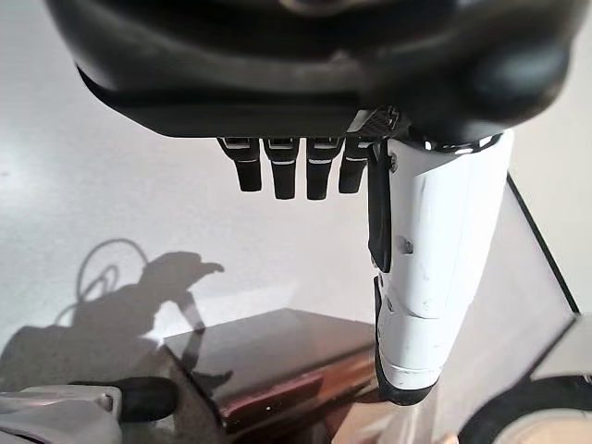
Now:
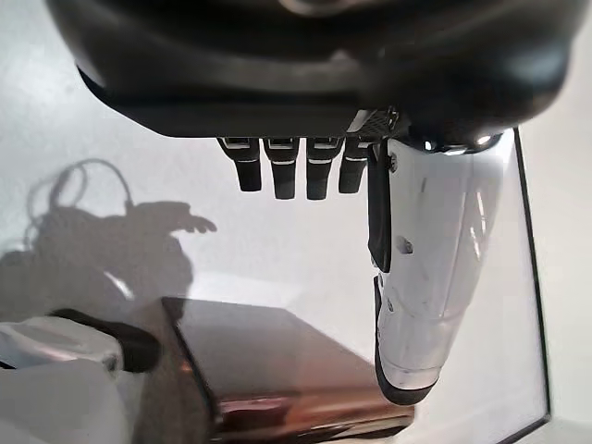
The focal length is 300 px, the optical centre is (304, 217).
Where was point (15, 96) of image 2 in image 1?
out of view
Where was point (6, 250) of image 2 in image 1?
out of view
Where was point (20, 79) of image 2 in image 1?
out of view
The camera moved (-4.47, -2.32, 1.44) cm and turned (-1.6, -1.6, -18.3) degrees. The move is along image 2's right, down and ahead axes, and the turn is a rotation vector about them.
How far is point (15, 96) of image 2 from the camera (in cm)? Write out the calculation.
Match in image 1: out of view, so can't triangulate
Depth ~ 42.2 cm
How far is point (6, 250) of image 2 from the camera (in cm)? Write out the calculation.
Match in image 1: out of view, so can't triangulate
Depth ~ 40.6 cm
